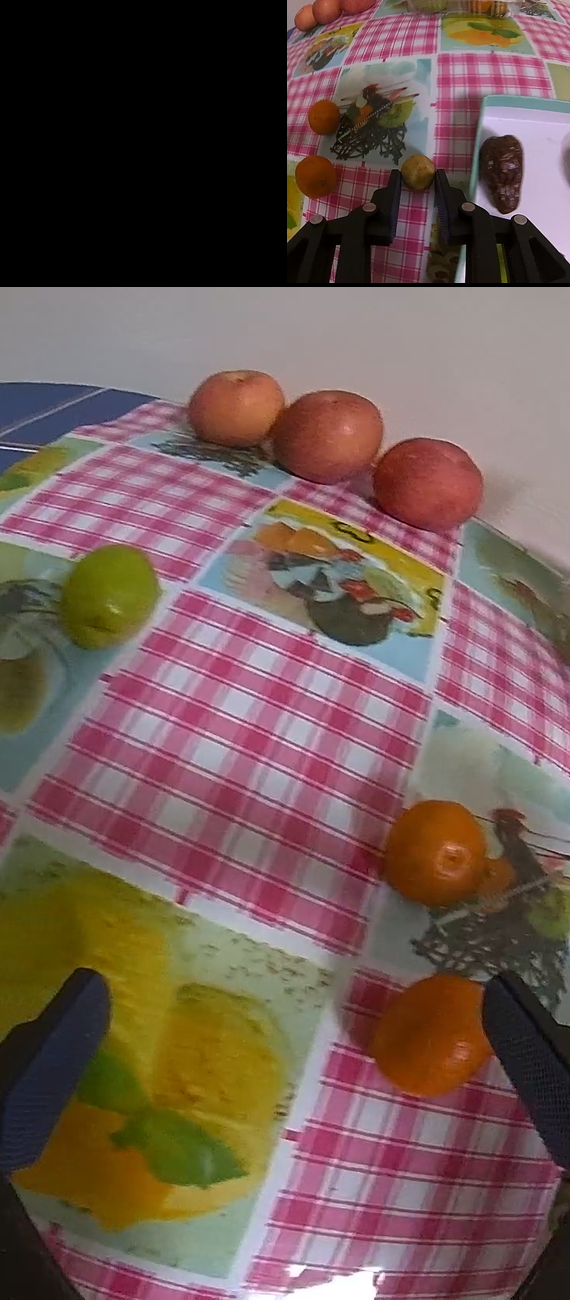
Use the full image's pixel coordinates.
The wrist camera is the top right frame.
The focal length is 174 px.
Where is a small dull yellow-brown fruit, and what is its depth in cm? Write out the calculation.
Pixel: (418, 172)
Opposite edges: (414, 154), (423, 190)
Apparent size = sqrt((423 - 414)**2 + (190 - 154)**2) = 37 px
True size ~ 2.6 cm
Distance from the camera = focal length * true size / apparent size = 174 * 2.6 / 37 = 12.2 cm
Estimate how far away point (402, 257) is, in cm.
11.2
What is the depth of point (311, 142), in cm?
17.6
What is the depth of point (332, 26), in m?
0.290
